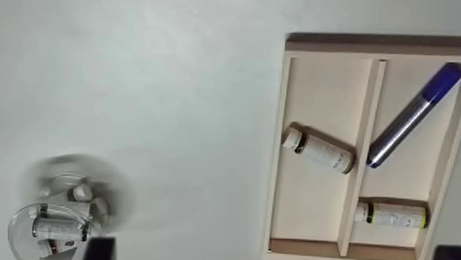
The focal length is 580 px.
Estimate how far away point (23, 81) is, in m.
0.65
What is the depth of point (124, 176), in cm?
70.8
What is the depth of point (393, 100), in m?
0.59
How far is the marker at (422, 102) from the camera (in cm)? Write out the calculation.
True size ~ 12.8 cm
Endpoints: (367, 162), (459, 64)
Apparent size = sqrt((459 - 367)**2 + (162 - 64)**2) = 134 px
Depth = focal length * true size / apparent size = 580 * 12.8 / 134 = 55.4 cm
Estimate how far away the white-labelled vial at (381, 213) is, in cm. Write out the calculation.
True size ~ 7.6 cm
Endpoints: (356, 212), (427, 217)
Apparent size = sqrt((427 - 356)**2 + (217 - 212)**2) = 71 px
Depth = focal length * true size / apparent size = 580 * 7.6 / 71 = 62.1 cm
